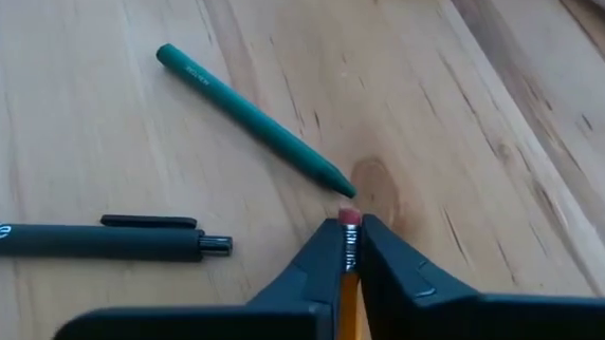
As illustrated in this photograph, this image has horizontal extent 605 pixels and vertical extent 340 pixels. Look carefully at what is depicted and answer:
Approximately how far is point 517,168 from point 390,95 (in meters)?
0.044

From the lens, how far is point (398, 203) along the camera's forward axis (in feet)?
0.317

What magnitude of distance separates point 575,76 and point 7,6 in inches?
7.27

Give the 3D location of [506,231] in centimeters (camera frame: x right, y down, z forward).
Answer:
(5.8, 1.8, 9.5)

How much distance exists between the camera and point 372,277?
0.078 m

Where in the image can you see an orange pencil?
[348,266]

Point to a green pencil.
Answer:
[253,119]

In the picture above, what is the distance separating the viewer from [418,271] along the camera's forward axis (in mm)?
67

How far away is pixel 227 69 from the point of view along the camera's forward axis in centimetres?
10.7

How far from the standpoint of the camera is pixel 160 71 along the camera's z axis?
10.6 cm

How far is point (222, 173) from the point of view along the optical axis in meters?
0.098

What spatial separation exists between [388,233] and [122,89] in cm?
8.8

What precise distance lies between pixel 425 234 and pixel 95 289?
0.290 ft

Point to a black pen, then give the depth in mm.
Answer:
(87,241), 89 mm

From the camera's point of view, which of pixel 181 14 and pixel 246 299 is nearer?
pixel 246 299

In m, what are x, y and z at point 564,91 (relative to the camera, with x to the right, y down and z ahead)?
(0.085, -0.026, 0.108)

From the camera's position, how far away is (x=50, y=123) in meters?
0.101

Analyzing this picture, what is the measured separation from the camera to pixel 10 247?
89 millimetres
